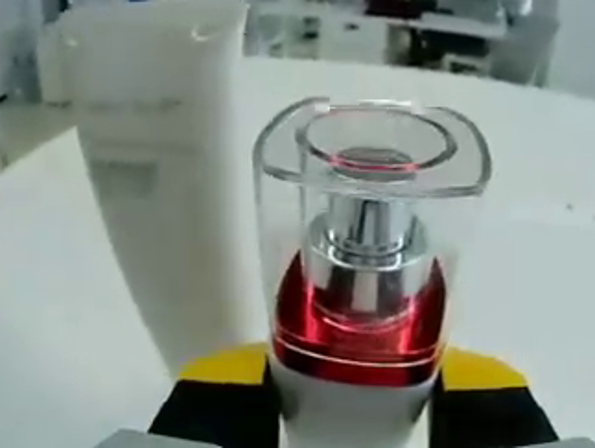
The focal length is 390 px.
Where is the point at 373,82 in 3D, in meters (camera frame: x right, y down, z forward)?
(0.144, -0.274, 0.710)

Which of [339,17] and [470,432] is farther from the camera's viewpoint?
[339,17]

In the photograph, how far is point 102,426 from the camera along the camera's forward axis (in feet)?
0.574

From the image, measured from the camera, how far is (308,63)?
83.8cm

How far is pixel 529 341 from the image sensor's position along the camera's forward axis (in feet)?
0.693

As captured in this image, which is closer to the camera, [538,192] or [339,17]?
[538,192]

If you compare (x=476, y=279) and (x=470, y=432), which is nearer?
(x=470, y=432)

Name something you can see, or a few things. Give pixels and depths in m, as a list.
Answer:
- pump bottle (363, 262): 0.073 m
- upright tube (161, 179): 0.099 m

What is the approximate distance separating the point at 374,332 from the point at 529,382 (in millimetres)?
176

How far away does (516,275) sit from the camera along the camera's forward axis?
0.263 metres

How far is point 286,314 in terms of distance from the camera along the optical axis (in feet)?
0.278

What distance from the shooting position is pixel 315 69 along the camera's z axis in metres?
0.801

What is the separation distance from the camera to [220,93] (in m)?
0.089

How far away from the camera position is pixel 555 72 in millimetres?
2000

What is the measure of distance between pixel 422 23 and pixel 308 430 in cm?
222.9

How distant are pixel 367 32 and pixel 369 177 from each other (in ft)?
7.081

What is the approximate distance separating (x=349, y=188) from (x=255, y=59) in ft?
2.948

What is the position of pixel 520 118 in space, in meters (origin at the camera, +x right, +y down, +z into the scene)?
(0.372, -0.170, 0.560)
